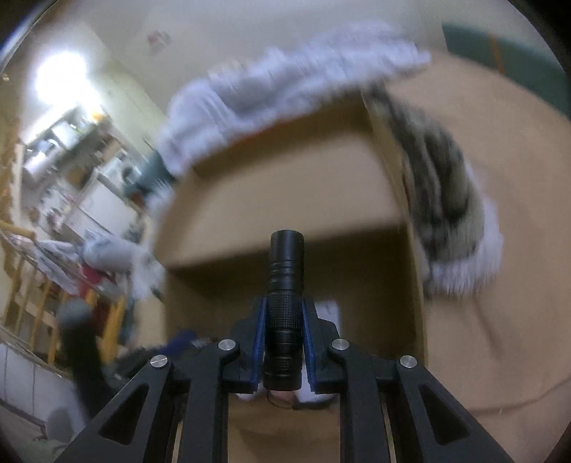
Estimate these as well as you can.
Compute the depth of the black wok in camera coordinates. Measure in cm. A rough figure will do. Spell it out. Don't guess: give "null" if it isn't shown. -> null
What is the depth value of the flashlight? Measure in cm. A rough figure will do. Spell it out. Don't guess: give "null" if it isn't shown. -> Eleven centimetres
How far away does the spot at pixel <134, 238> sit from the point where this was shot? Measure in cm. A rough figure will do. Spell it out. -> One hundred ninety-nine centimetres
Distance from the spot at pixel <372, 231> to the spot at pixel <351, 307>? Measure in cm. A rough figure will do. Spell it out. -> Eleven centimetres
